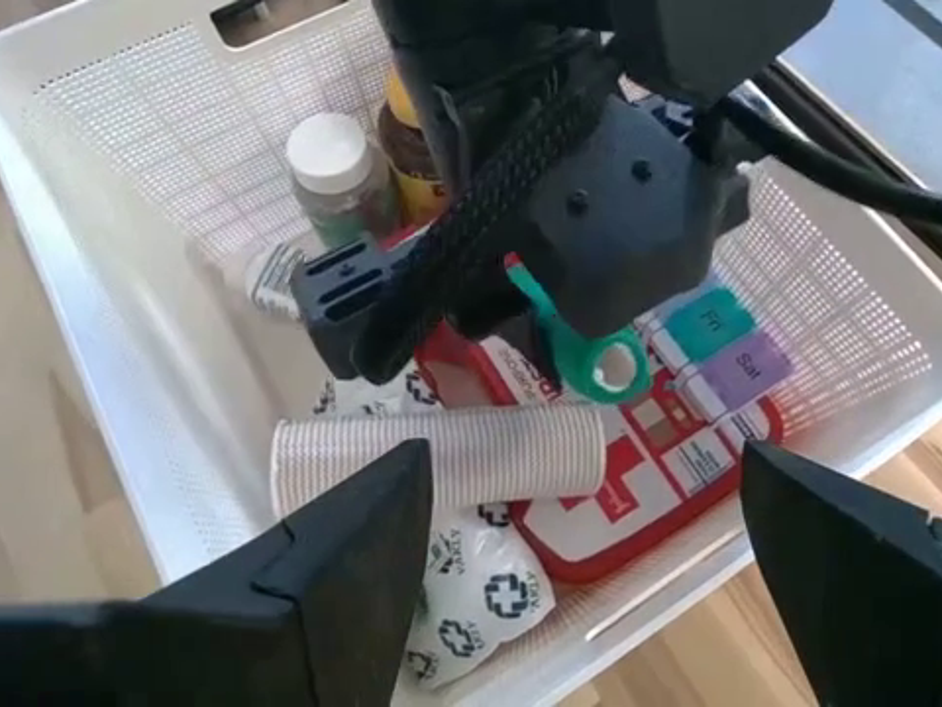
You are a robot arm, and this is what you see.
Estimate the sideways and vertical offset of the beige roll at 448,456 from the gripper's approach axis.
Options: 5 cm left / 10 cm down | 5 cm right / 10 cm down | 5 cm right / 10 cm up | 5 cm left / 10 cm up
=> 5 cm left / 10 cm down
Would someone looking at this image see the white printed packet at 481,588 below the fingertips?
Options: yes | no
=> yes
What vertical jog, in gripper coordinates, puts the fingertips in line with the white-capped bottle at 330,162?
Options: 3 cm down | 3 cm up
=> 3 cm up
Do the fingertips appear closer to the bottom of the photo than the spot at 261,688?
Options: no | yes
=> no
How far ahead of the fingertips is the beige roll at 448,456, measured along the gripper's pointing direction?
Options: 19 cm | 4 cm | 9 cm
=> 19 cm
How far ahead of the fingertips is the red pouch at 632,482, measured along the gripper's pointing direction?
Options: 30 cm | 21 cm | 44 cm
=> 21 cm
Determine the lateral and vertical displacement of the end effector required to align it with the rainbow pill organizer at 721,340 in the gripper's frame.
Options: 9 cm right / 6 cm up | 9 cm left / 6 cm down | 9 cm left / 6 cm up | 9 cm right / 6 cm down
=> 9 cm right / 6 cm down
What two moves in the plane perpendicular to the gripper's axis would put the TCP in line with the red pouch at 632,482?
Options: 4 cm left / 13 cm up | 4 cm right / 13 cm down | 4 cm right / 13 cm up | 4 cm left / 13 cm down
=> 4 cm right / 13 cm down
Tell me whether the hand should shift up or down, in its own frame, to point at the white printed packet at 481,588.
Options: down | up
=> down
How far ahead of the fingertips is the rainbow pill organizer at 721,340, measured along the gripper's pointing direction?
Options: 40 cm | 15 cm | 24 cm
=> 24 cm
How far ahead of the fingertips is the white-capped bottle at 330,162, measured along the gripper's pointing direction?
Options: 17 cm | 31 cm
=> 31 cm
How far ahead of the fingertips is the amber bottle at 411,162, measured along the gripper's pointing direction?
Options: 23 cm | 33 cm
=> 33 cm
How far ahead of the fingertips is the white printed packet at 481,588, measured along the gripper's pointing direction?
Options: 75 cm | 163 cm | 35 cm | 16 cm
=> 16 cm
